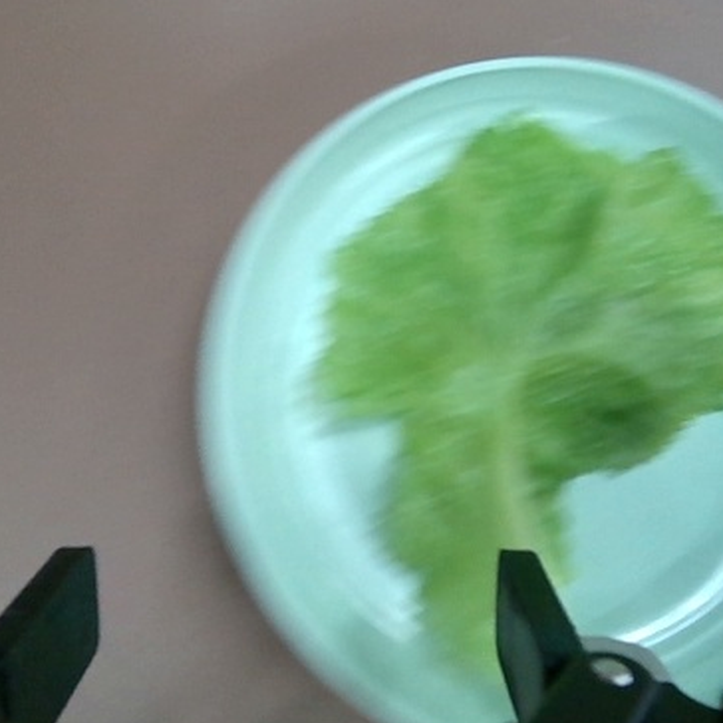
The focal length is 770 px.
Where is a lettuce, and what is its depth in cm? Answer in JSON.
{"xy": [547, 310], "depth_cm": 22.0}
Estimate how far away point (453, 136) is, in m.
0.241
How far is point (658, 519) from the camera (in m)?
0.220
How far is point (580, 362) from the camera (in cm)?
21.5
